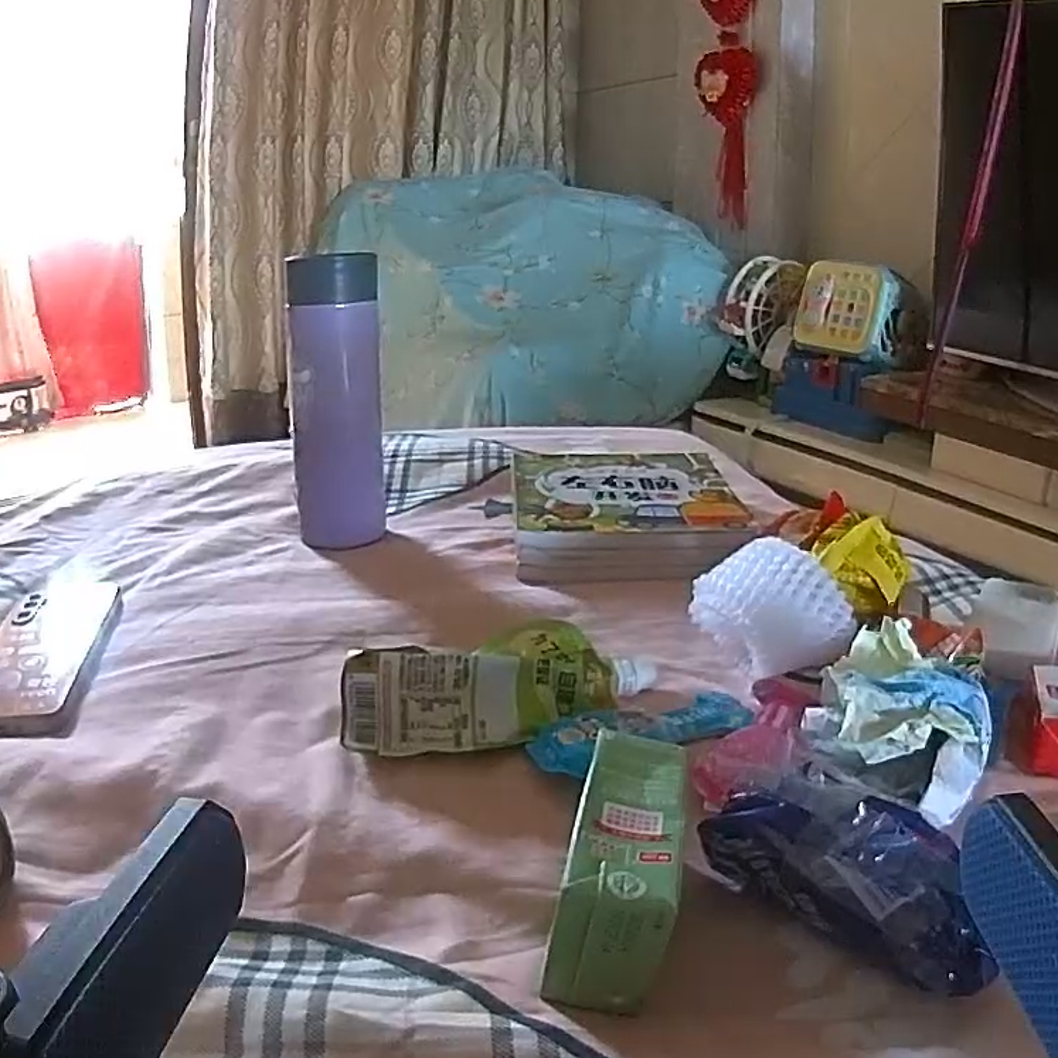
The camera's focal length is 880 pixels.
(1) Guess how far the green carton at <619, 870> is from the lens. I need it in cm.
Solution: 22.8
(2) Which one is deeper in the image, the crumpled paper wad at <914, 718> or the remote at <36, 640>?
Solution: remote
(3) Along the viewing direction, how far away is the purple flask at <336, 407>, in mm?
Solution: 541
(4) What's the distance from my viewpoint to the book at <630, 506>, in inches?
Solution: 22.8
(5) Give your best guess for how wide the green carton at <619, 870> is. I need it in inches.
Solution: 1.3
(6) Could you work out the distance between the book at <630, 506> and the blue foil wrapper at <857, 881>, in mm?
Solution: 371
